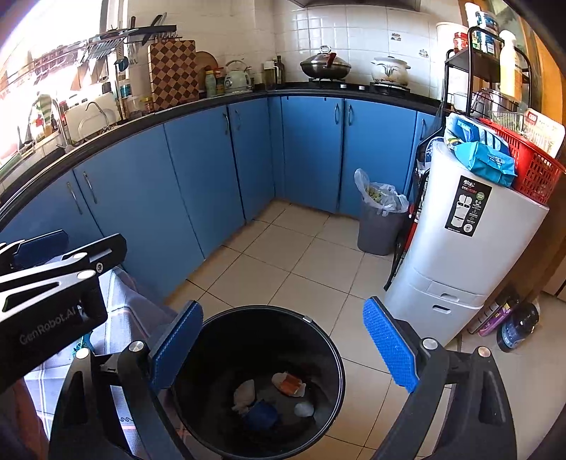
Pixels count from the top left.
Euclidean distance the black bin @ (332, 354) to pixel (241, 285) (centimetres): 80.5
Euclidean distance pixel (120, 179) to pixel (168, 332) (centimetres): 72.4
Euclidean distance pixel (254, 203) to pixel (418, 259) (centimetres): 101.4
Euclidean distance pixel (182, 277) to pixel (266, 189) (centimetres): 77.1
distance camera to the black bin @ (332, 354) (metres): 0.239
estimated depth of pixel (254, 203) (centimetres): 131.9
